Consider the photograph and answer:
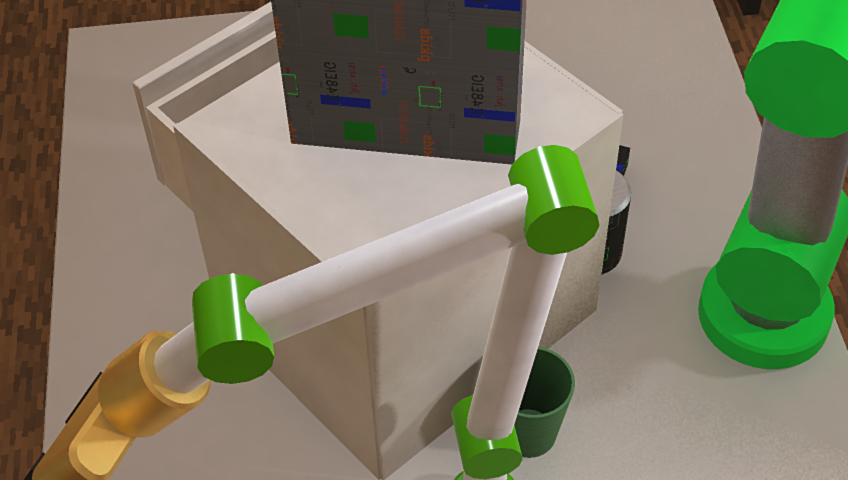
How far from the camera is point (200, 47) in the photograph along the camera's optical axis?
1311mm

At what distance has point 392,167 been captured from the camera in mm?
1199

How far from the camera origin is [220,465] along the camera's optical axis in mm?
1362

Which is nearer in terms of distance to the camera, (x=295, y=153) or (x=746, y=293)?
(x=295, y=153)

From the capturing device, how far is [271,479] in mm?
1351

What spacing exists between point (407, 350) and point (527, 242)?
0.960 feet

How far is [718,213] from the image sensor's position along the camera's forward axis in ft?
5.10

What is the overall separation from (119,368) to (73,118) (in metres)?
0.74

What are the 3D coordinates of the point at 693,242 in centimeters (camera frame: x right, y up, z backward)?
(30.5, -0.3, -152.9)

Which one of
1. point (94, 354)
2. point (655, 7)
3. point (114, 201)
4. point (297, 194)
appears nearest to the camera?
point (297, 194)

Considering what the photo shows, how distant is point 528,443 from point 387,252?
44.9 centimetres

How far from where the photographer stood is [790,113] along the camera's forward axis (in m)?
1.16

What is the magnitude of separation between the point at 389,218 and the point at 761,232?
0.39 m

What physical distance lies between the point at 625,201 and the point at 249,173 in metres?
0.43

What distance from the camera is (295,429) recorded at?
138.6 cm

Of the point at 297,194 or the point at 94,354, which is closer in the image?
the point at 297,194

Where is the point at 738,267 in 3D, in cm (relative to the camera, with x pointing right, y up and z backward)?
(31.0, -2.7, -133.3)

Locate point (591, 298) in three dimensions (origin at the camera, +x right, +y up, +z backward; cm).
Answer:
(17.9, -6.2, -144.3)

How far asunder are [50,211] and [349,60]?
1492 millimetres

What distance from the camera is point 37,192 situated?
2.51 m

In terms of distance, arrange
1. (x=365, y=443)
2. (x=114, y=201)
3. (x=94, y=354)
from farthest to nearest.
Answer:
(x=114, y=201)
(x=94, y=354)
(x=365, y=443)

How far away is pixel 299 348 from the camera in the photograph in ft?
4.30

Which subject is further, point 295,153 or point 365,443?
point 365,443
